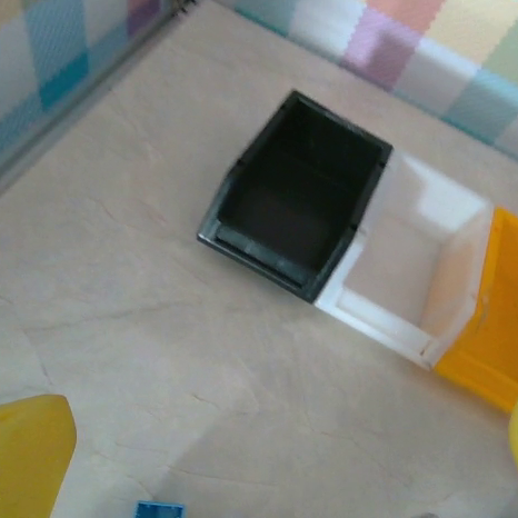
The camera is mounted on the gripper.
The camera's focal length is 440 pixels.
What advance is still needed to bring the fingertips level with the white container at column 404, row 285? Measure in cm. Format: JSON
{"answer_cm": 33.3}
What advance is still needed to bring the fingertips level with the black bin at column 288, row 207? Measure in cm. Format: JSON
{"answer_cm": 37.3}
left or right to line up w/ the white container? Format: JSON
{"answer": "right"}
